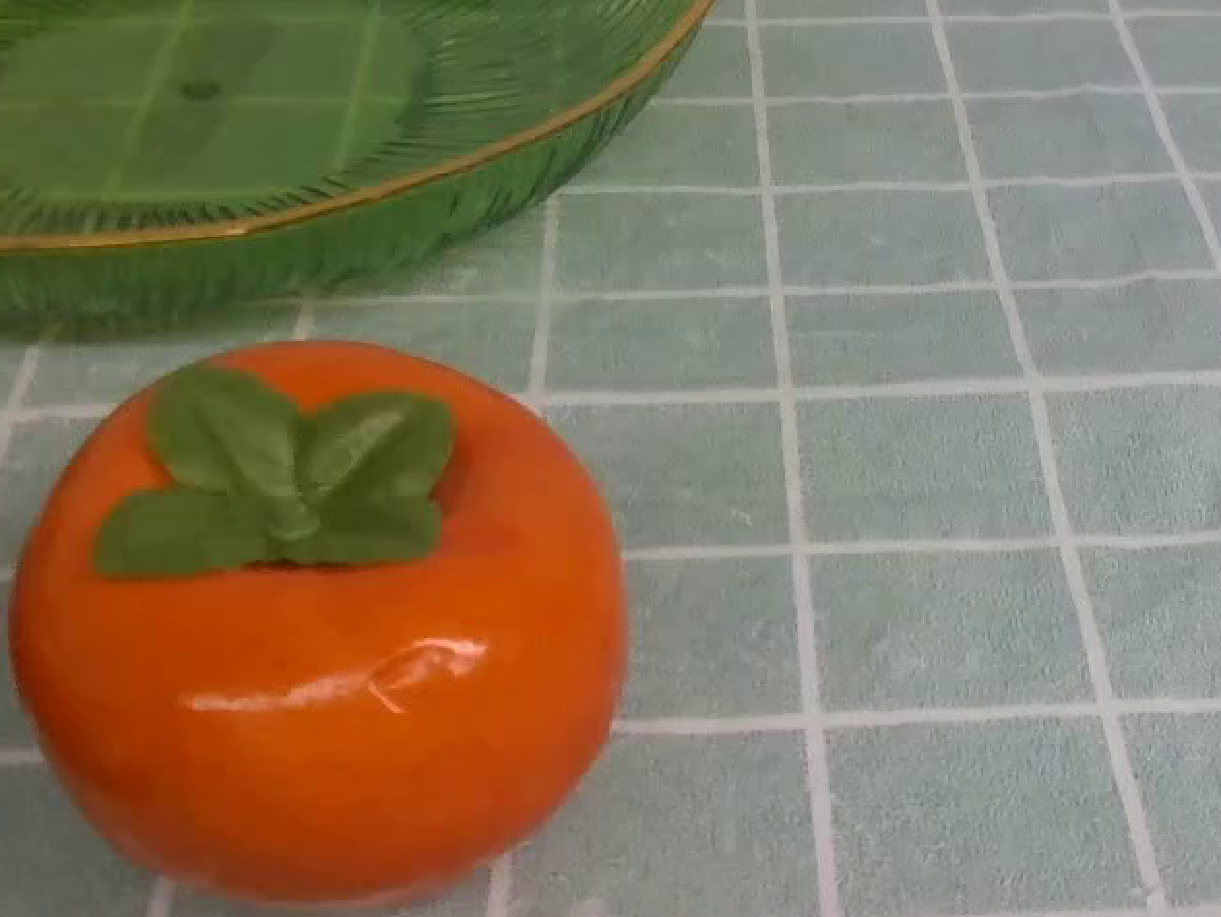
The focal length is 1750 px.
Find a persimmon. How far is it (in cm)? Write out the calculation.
Pixel: (322, 601)
Endpoints: (10, 623), (625, 623)
Apparent size = 625 − 10 = 615 px
Actual size ≈ 7.9 cm
Depth = focal length × actual size / apparent size = 1750 × 7.9 / 615 = 22.5 cm
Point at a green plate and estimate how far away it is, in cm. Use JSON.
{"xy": [80, 72], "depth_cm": 43.2}
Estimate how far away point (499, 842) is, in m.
0.24
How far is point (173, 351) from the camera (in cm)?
34.8
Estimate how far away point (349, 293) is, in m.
0.36
